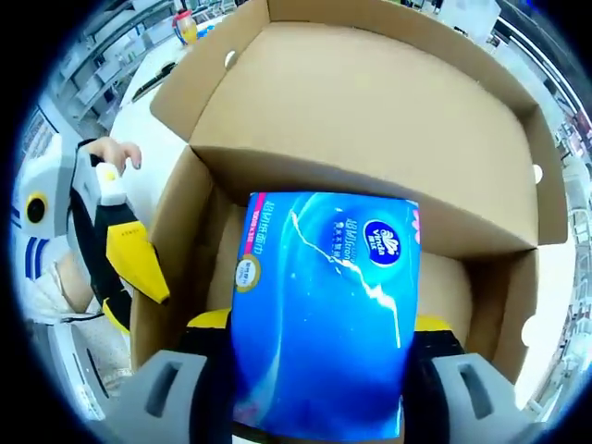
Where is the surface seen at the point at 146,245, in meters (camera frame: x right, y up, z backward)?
(-0.084, -0.010, -0.073)

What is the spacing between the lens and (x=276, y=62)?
9.5 cm

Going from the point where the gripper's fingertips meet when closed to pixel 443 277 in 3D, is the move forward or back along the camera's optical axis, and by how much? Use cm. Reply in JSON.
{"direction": "forward", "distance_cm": 3.3}

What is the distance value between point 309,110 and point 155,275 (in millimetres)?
117

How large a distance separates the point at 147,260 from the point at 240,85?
0.114 meters

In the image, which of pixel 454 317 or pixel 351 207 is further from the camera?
pixel 454 317

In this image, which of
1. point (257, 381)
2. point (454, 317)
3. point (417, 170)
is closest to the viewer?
point (257, 381)

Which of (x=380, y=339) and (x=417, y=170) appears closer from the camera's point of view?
(x=380, y=339)

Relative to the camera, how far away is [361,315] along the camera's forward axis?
69 millimetres

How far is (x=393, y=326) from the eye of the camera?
0.216 ft

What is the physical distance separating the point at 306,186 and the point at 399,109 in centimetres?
7.3

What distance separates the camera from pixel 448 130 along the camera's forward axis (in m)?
0.090

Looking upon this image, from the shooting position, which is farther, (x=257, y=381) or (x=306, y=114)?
(x=306, y=114)

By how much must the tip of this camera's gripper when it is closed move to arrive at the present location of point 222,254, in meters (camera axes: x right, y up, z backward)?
(-0.088, 0.030, -0.027)

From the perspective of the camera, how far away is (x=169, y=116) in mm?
68

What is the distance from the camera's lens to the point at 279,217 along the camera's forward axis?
0.293 ft

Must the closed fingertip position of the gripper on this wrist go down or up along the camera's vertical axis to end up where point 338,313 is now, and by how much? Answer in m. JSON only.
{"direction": "up", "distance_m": 0.021}

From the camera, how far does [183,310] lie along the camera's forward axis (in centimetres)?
11.1

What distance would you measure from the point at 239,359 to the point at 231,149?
0.101m

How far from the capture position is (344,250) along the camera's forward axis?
0.261ft

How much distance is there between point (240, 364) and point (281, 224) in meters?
0.067

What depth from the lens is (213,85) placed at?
0.086 m

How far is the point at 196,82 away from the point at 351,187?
0.359 ft

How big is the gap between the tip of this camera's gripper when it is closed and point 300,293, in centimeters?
6.2

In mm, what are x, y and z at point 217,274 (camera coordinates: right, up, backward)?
(-81, -42, -150)

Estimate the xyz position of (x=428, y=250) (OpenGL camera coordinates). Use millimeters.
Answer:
(110, -23, -158)

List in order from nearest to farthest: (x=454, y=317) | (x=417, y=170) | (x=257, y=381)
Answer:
(x=257, y=381) < (x=417, y=170) < (x=454, y=317)
